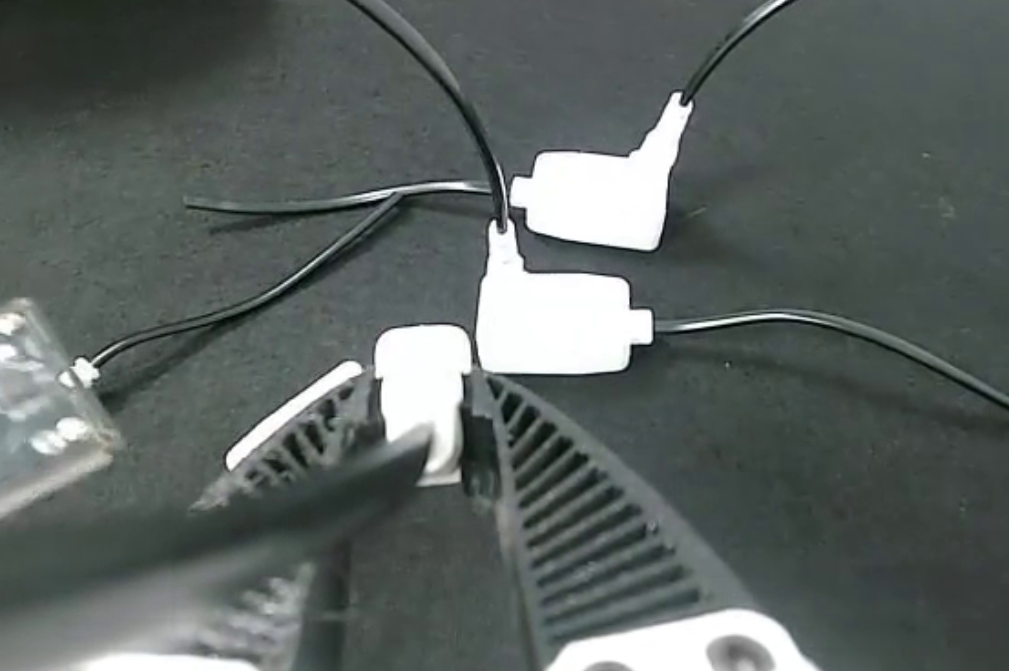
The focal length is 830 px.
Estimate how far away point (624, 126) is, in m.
0.336
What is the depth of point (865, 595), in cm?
22.0
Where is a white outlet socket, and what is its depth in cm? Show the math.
Location: (557, 321)
Opposite edges: (478, 296), (652, 315)
Span in the image = sqrt((652 - 478)^2 + (315 - 296)^2) = 175 px
Actual span: about 5.6 cm
Distance from the camera = focal length * actual span / span in the image = 830 * 5.6 / 175 = 26.6 cm
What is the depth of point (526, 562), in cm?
9.3
